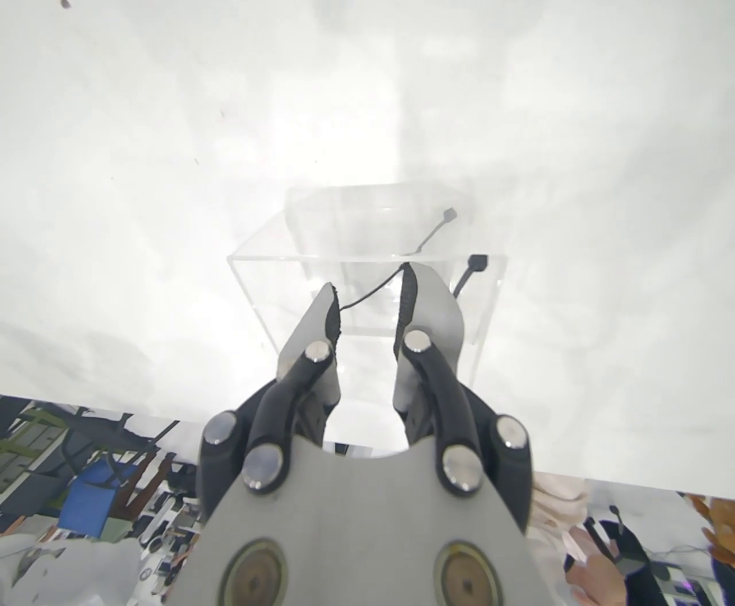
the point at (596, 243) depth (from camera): 11 cm
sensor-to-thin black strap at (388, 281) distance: 14 cm
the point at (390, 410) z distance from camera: 23 cm
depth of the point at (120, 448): 173 cm
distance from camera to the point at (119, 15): 8 cm
